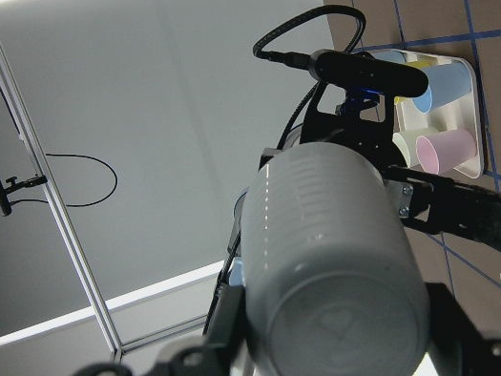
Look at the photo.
1. Please, the length of the cup located at (443, 151) (cm)? Format: JSON
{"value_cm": 10.3}
2. What's the distance to the cup located at (443, 151) from the camera position (cm)? Format: JSON
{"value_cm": 75.6}
3. Width of the cup located at (443, 151) please. (in cm) Format: JSON
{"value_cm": 6.5}
